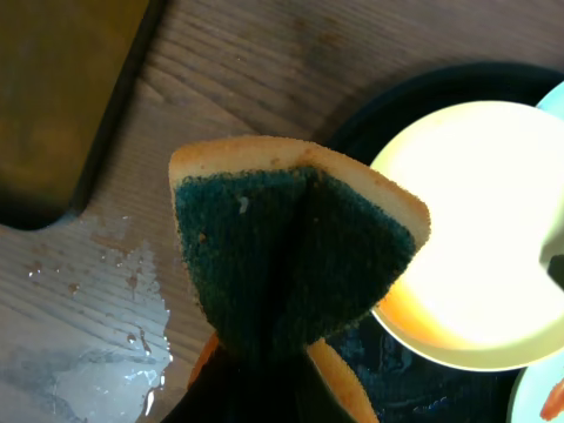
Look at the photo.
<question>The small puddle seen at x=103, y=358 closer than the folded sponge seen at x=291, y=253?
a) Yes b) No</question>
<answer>b)</answer>
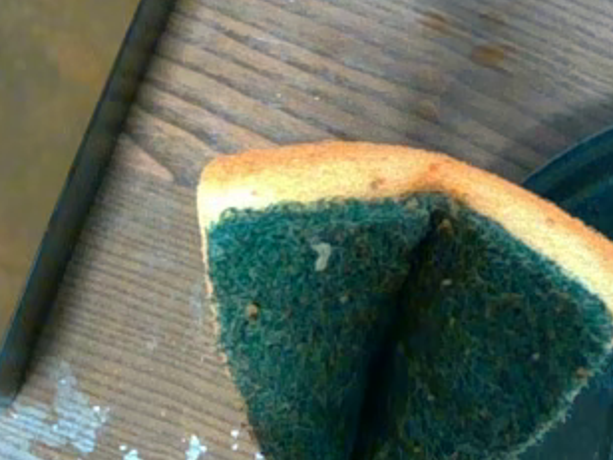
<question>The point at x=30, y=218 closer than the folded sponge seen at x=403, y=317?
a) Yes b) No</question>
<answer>b)</answer>
